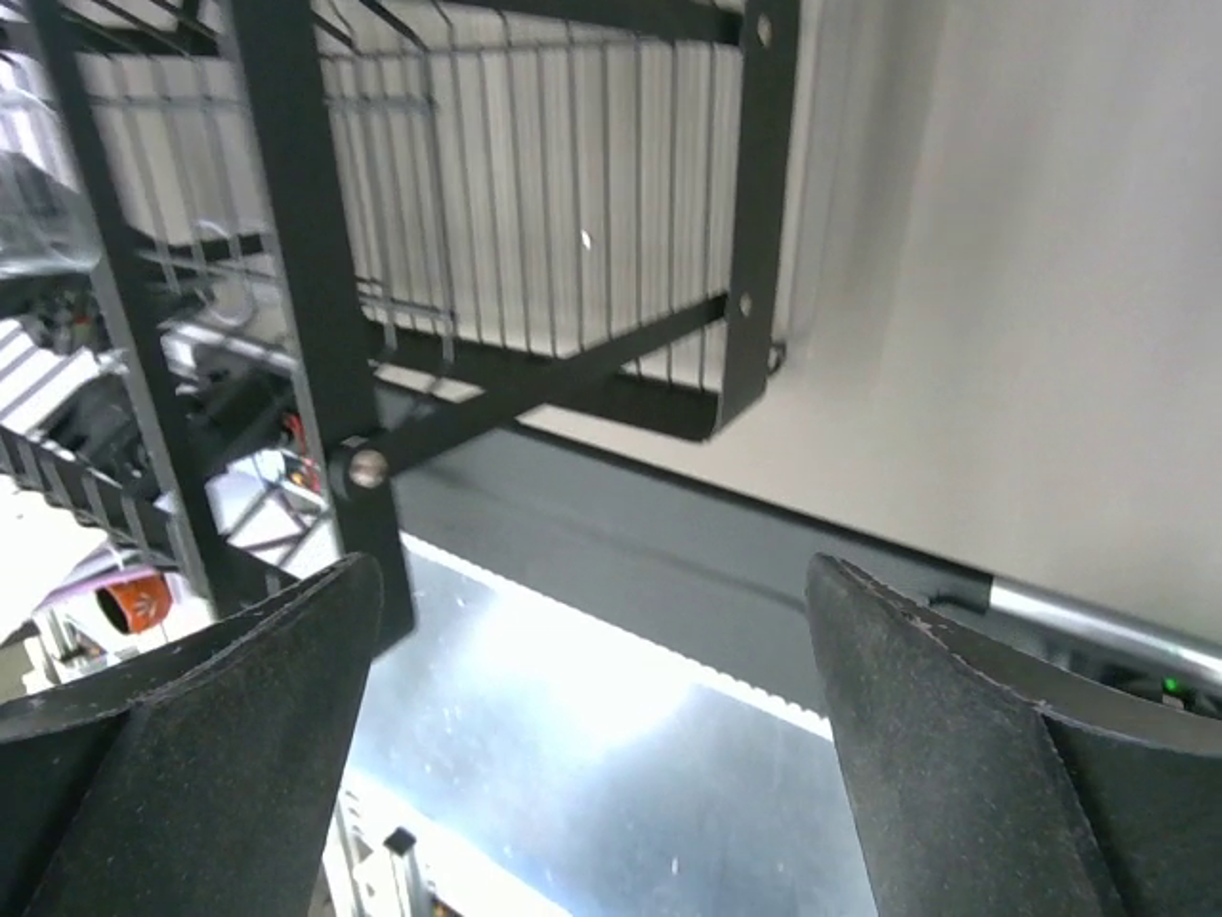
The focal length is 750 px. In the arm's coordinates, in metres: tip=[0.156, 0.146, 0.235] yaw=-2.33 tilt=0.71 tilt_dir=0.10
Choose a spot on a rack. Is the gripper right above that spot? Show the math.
Rack: pixel (503, 209)
Where the gripper would land: (884, 327)
Error right in the picture ≈ -0.208 m
Error up in the picture ≈ 0.035 m
Picture right, in the arm's axes = (cos(yaw), sin(yaw)) = (cos(-2.33), sin(-2.33)) = (-0.688, -0.725)
Picture up, in the arm's axes = (-sin(yaw), cos(yaw)) = (0.725, -0.688)
Move = error right × picture right + error up × picture up = -0.208 × (-0.688, -0.725) + 0.035 × (0.725, -0.688) = (0.168, 0.127) m
Goal = tip + move = (0.156, 0.146) + (0.168, 0.127) = (0.324, 0.273) m
Distance to move = √(0.168² + 0.127²) = 0.211 m
Lined up (within 0.02 m)? 0.211 ≥ 0.02, so no
